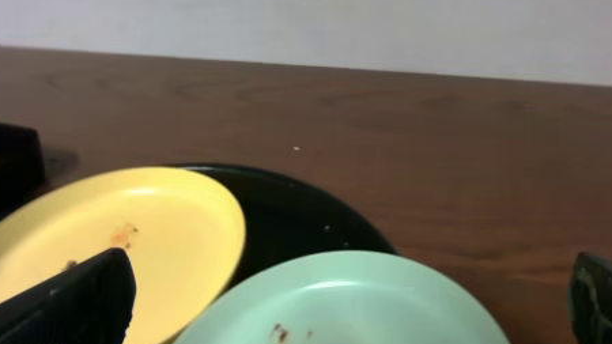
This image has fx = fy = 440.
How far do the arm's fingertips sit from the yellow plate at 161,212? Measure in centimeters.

31.1

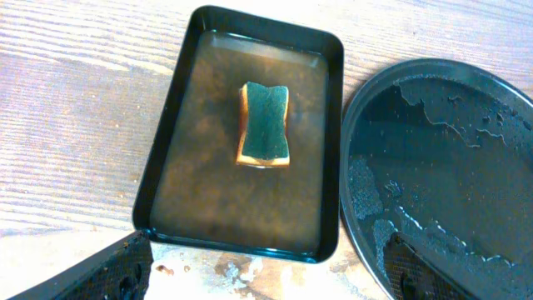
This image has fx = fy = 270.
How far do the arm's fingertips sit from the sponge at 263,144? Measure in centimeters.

18.9

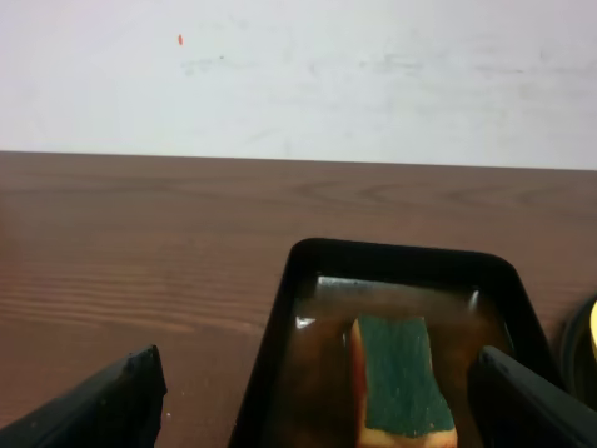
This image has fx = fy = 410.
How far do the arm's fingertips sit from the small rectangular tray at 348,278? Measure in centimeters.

27.5

